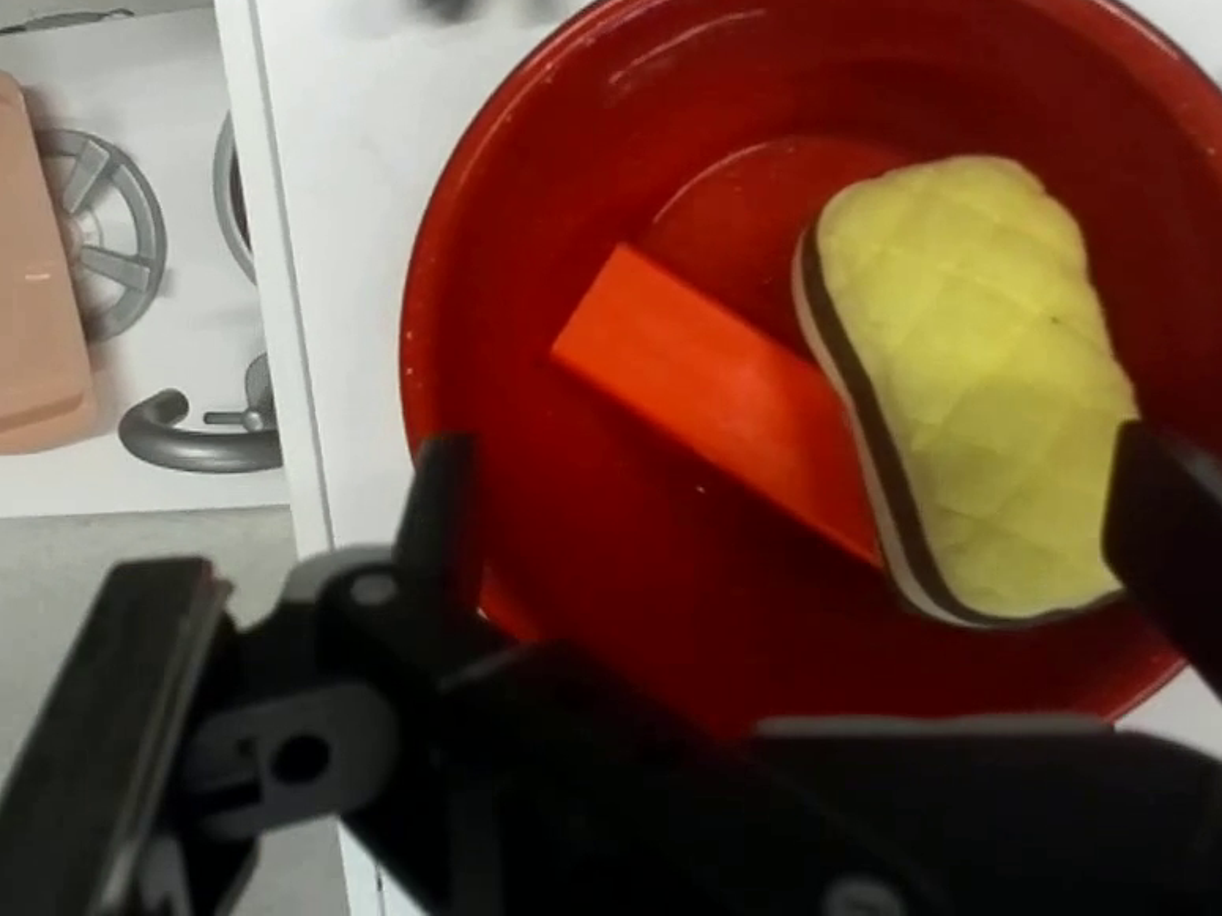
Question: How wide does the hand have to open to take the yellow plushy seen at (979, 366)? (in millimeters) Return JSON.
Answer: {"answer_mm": 47}

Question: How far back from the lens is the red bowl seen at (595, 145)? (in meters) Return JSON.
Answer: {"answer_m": 0.236}

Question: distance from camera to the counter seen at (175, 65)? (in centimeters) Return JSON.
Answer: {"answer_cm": 67.7}

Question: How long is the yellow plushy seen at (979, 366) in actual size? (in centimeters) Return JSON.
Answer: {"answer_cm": 8.5}

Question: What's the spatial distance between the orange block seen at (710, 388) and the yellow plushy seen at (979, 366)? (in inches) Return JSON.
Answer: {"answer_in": 2.3}

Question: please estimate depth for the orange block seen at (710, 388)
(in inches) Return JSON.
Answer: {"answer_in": 9.5}

